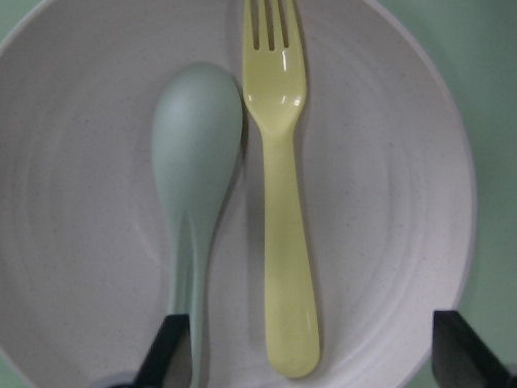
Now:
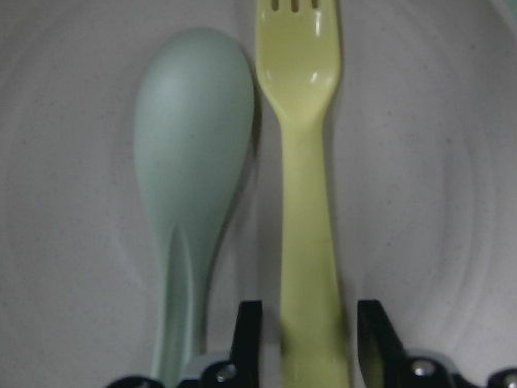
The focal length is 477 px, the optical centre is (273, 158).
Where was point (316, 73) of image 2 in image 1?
[285, 97]
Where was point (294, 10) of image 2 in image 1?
[271, 49]
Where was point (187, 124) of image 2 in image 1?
[192, 135]
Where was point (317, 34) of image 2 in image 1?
[284, 68]
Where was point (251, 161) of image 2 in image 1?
[241, 163]
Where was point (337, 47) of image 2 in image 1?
[304, 76]
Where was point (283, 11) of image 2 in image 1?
[263, 50]
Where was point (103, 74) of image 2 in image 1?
[126, 98]
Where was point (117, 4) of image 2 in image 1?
[138, 46]
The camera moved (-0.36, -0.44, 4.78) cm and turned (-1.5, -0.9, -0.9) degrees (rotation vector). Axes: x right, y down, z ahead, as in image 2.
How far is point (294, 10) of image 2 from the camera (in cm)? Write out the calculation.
In image 1: (271, 49)
Lens distortion: small
Without the rotation = (271, 49) rotated by (1.5, 0.9, 0.9) degrees = (280, 36)
Parallax in y = 36 - 10 = 26 px
Pixels from centre = 36 - 158 = -122 px
Depth = (focal length · move down - pixels from centre · move ahead) / parallax = (477 · (-0.44) - (-122) · 4.78) / 26 = (-209.88 - (-583.16)) / 26 = 373.28 / 26 = 14.4 cm
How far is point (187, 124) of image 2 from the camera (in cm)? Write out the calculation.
In image 1: (192, 135)
Lens distortion: small
Without the rotation = (192, 135) rotated by (1.5, 0.9, 0.9) degrees = (200, 121)
Parallax in x = 200 - 187 = 13 px
Pixels from centre = 200 - 273 = -73 px
Depth = (focal length · move right - pixels from centre · move ahead) / parallax = (477 · (-0.36) - (-73) · 4.78) / 13 = (-171.72 - (-348.94)) / 13 = 177.22 / 13 = 13.6 cm
